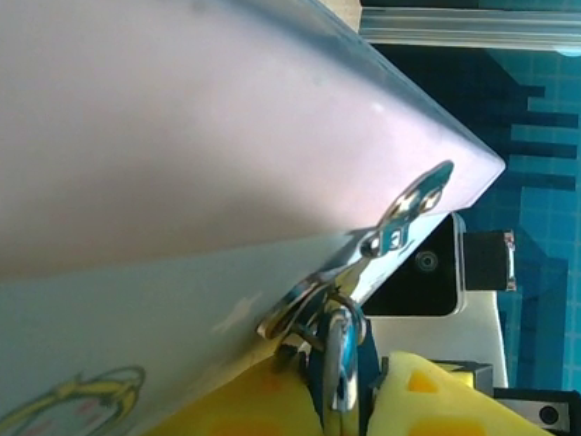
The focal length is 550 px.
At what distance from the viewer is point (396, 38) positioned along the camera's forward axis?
75.9cm

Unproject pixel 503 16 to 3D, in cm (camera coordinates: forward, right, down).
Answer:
(70.6, 28.9, -27.5)

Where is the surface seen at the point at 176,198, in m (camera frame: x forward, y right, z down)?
(0.064, -0.013, -0.002)

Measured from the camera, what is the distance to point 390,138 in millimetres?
88

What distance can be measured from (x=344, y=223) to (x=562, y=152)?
68.6cm

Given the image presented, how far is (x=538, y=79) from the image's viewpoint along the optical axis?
27.82 inches

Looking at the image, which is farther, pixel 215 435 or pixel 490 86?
pixel 490 86

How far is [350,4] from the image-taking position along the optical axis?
0.66 metres

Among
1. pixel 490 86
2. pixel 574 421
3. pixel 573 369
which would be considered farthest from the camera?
pixel 490 86

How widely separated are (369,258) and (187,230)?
56 millimetres

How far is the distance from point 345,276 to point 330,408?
4.1 cm

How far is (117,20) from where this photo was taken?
0.152ft

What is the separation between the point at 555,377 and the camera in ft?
2.08

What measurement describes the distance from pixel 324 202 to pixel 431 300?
12.9 cm

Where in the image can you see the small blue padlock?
(368, 348)

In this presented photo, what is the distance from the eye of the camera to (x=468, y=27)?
725 millimetres

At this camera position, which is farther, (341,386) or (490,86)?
(490,86)

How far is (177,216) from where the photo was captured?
66mm
